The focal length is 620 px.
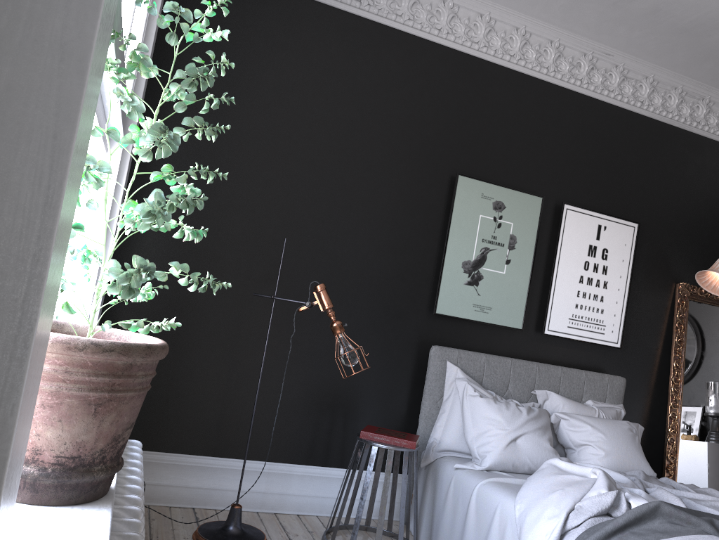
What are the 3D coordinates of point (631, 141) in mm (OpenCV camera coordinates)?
(2307, -1192, 5279)

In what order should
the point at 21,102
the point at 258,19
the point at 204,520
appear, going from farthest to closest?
1. the point at 258,19
2. the point at 204,520
3. the point at 21,102

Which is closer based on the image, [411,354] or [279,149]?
[279,149]

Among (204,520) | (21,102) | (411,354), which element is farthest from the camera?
(411,354)

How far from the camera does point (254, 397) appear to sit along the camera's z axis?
13.8 feet

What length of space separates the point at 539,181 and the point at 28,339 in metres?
4.61

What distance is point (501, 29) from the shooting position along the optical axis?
189 inches

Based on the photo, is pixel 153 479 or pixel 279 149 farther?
pixel 279 149

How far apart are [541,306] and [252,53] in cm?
289

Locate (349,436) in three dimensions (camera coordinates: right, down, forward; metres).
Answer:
(-0.07, 1.09, 4.44)

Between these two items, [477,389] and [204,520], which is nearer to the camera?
[204,520]

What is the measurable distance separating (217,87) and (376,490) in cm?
287

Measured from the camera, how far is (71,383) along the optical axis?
47.3 inches

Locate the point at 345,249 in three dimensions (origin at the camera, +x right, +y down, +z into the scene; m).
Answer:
(-0.10, -0.23, 4.43)

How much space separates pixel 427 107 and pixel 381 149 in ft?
1.65

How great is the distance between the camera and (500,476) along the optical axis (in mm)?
3843

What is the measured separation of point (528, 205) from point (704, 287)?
4.96ft

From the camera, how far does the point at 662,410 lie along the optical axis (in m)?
5.39

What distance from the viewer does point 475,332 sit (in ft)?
15.7

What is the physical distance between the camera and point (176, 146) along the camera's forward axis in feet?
4.08

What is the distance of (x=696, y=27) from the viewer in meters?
4.55

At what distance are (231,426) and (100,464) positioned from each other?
116 inches

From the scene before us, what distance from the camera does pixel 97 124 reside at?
192cm
